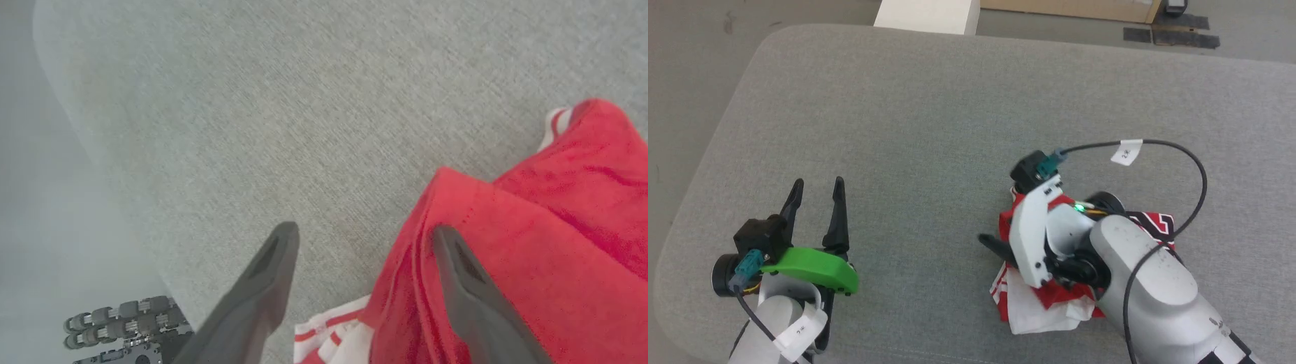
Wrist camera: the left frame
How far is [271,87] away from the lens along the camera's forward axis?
19.9 centimetres

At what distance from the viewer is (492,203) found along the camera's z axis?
0.348 feet

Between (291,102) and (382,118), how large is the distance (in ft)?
0.175

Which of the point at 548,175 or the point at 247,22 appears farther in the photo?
the point at 247,22

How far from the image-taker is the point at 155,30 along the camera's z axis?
24.9 centimetres

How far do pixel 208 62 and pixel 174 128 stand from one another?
0.047 metres

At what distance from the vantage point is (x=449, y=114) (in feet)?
0.505

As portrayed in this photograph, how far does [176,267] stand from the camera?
22.1 centimetres

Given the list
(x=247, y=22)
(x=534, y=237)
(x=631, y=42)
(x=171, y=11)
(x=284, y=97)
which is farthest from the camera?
(x=171, y=11)

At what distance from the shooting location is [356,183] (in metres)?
0.167

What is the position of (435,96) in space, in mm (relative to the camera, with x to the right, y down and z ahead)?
(52, -40, 158)

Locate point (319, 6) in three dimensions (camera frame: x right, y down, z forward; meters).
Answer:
(-0.001, -0.097, 0.195)

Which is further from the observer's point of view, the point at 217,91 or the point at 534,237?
the point at 217,91

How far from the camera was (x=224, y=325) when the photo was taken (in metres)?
0.074

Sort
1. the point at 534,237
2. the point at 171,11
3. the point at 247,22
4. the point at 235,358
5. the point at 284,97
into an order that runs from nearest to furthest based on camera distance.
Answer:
the point at 235,358 → the point at 534,237 → the point at 284,97 → the point at 247,22 → the point at 171,11

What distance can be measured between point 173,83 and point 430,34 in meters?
0.162

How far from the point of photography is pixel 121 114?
25.7 cm

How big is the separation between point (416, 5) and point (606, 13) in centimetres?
8.2

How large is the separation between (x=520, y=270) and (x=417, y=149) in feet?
0.235

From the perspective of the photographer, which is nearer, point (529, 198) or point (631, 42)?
point (529, 198)

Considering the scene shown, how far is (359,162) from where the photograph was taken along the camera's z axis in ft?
0.553

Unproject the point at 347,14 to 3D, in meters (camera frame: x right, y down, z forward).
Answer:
(0.013, -0.089, 0.187)

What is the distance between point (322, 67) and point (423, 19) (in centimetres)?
5.5
